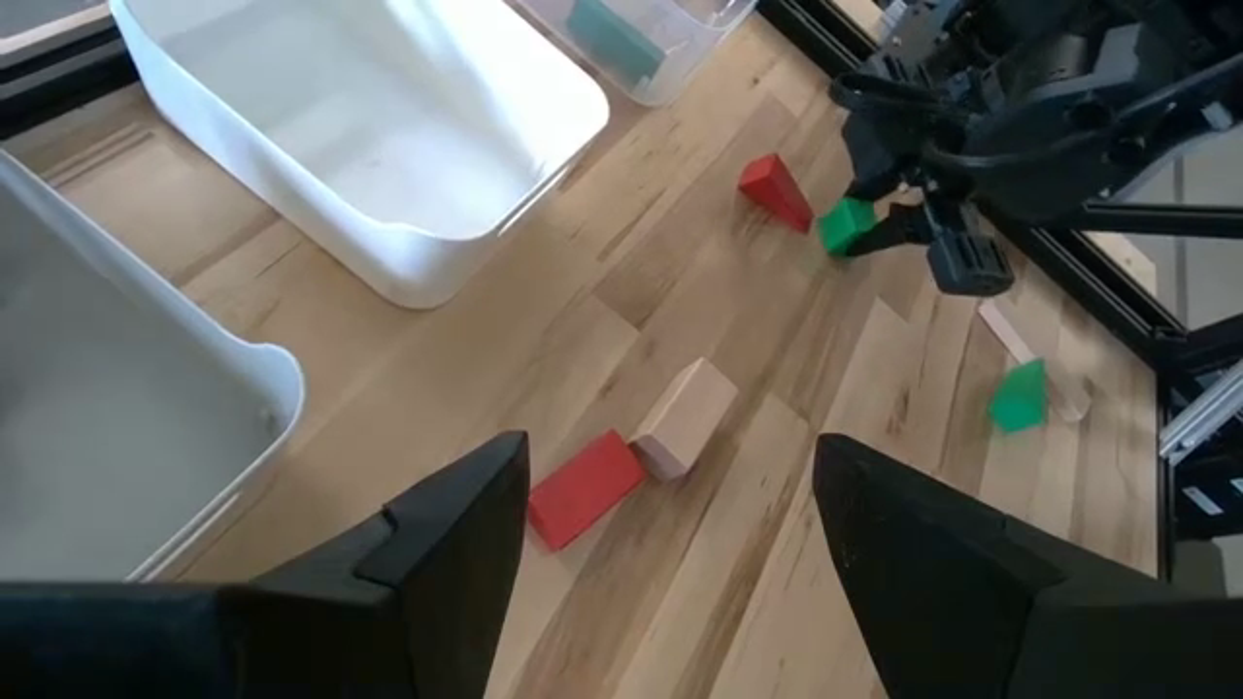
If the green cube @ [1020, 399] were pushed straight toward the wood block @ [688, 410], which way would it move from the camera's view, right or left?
left
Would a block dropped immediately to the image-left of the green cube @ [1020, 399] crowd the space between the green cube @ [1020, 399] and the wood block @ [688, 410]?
yes
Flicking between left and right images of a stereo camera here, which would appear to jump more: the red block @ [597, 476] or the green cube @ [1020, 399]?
the red block
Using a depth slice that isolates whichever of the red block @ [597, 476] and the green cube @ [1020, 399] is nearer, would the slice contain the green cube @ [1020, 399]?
no
